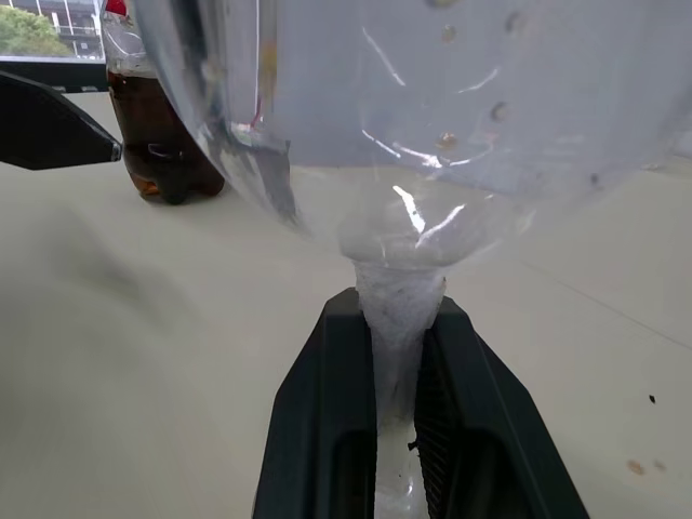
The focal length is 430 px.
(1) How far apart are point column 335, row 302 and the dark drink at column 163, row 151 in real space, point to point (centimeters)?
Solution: 23.6
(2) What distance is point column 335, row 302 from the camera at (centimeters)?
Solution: 7.9
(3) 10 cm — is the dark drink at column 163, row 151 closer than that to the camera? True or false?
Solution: false
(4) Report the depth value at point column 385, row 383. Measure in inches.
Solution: 3.0
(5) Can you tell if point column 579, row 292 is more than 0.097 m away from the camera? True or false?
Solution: true
